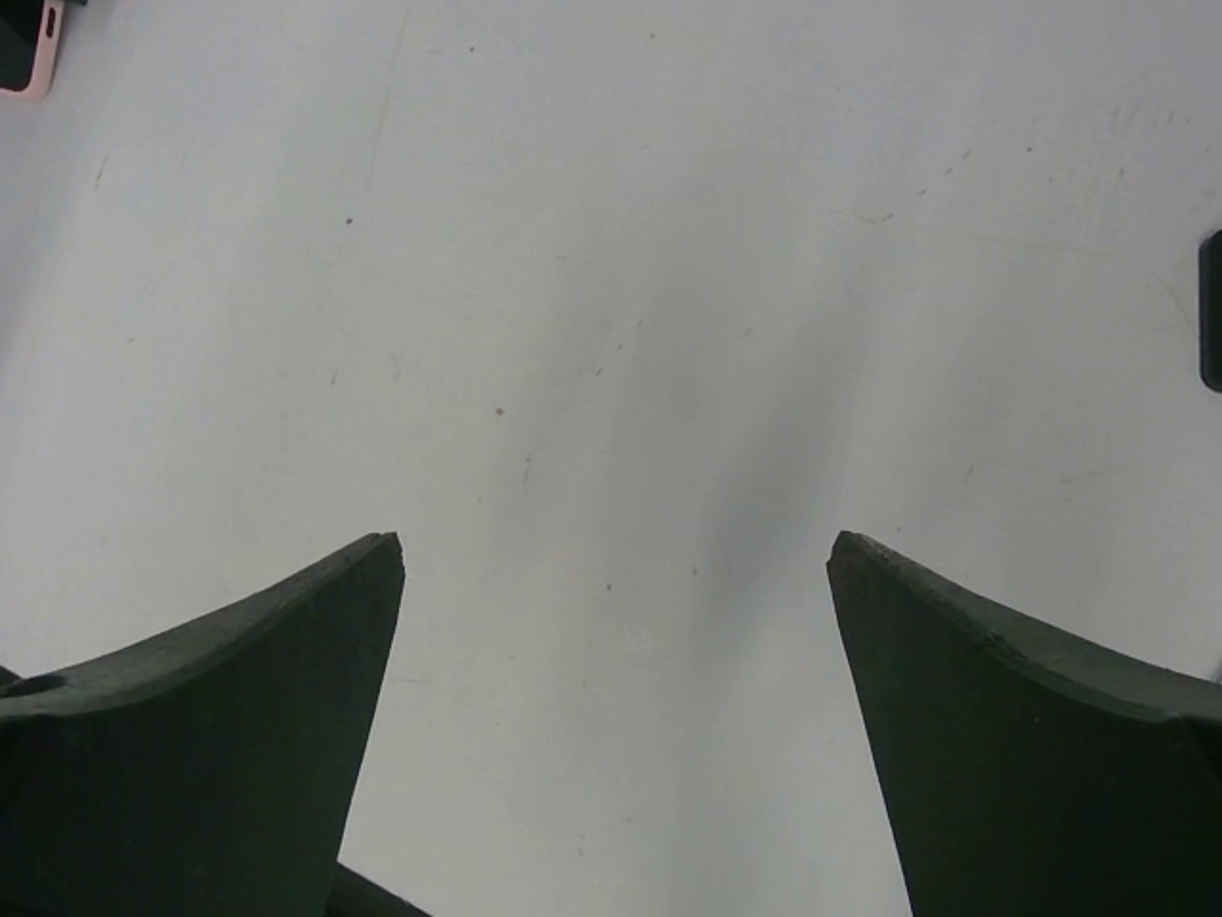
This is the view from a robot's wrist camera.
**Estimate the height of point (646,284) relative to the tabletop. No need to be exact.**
0 mm

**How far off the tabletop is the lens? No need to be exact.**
357 mm

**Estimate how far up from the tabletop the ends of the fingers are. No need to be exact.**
211 mm

